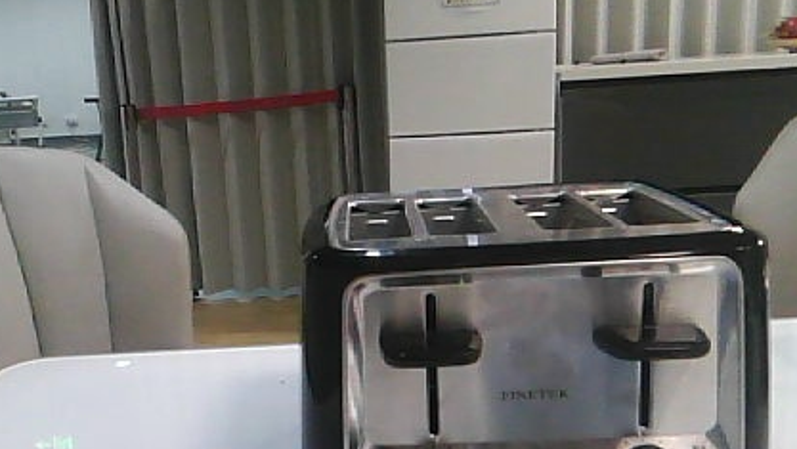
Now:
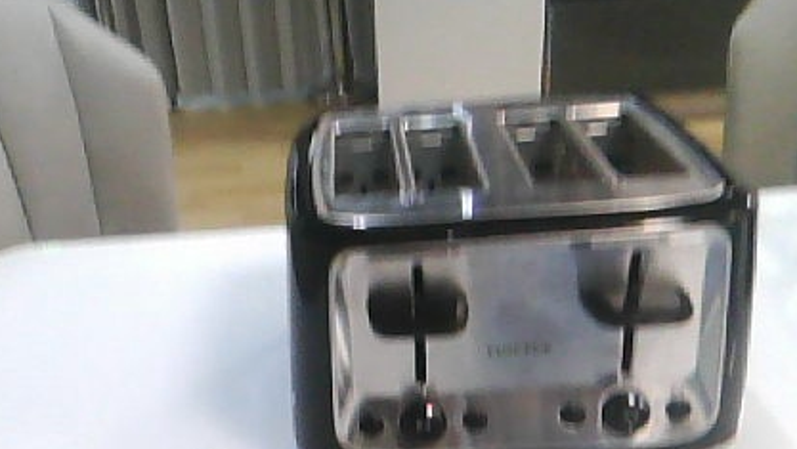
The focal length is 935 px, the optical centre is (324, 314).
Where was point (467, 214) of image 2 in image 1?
[478, 245]
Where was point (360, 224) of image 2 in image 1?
[373, 251]
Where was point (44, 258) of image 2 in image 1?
[58, 365]
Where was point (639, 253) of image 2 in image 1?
[651, 283]
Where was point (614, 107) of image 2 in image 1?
[621, 190]
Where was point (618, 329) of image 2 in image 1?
[634, 369]
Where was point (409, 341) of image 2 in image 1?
[422, 385]
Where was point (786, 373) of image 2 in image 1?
out of view
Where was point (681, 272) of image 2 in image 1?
[694, 307]
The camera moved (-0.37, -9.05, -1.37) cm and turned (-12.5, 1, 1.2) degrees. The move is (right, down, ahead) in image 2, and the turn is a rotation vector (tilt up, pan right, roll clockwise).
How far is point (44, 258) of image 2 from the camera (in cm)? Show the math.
Match in image 1: (58, 365)
Lens distortion: small
Without the rotation = (58, 365) rotated by (12.5, -1, -1.2) degrees = (36, 165)
Disparity in y = 165 - 258 = -93 px
Pixels from centre = 165 - 314 = -149 px
Depth = (focal length * move down - pixels from centre * move ahead) / disparity = (935 * (-9.05) - (-149) * (-1.37)) / (-93) = (-8461.75 - 204.13) / (-93) = -8665.88 / (-93) = 93.2 cm
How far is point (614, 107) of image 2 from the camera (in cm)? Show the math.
Match in image 1: (621, 190)
Lens distortion: small
Without the rotation = (621, 190) rotated by (12.5, -1, -1.2) degrees = (614, -33)
Disparity in y = -33 - 107 = -140 px
Pixels from centre = -33 - 314 = -347 px
Depth = (focal length * move down - pixels from centre * move ahead) / disparity = (935 * (-9.05) - (-347) * (-1.37)) / (-140) = (-8461.75 - 475.39) / (-140) = -8937.14 / (-140) = 63.8 cm
